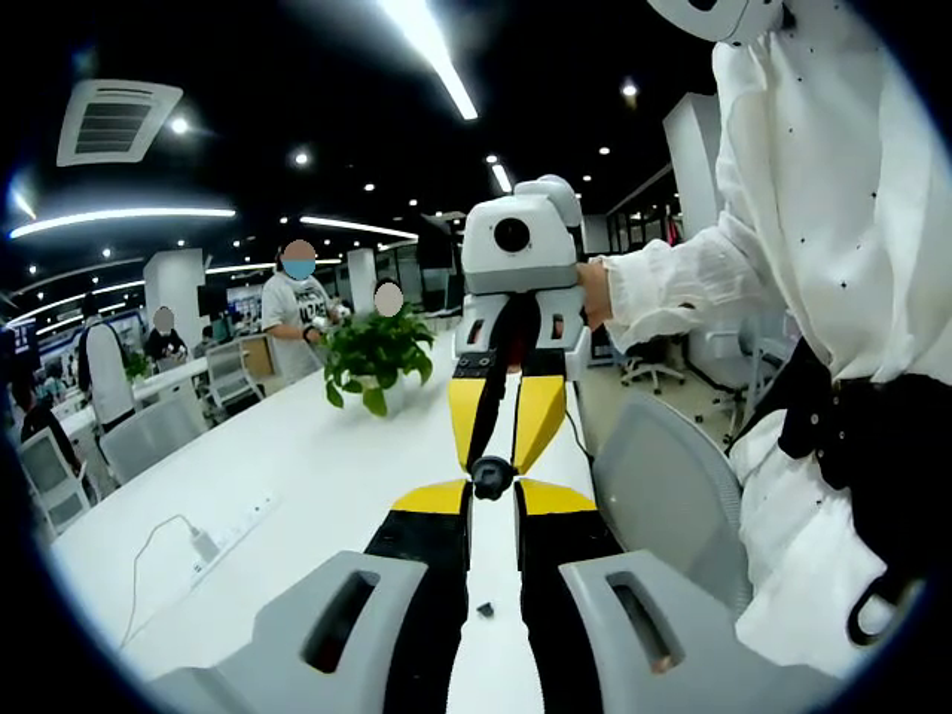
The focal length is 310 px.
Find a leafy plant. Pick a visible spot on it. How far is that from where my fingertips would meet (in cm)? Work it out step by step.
Where the fingertips would meet: pixel (496, 493), depth ≈ 11.6 cm
Leafy plant: pixel (372, 348), depth ≈ 79.2 cm
Ahead = object depth - fingertip depth = 79.2 - 11.6 = 67.6 cm
Right of the fingertips ≈ -30.9 cm
Down from the fingertips ≈ -5.2 cm
Distance = sqrt(ahead^2 + right^2 + down^2) = sqrt(67.6^2 + (-30.9)^2 + (-5.2)^2) = 74.5 cm
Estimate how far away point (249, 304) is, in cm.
506.1
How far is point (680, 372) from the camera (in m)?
2.55
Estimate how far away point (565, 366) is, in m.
0.17
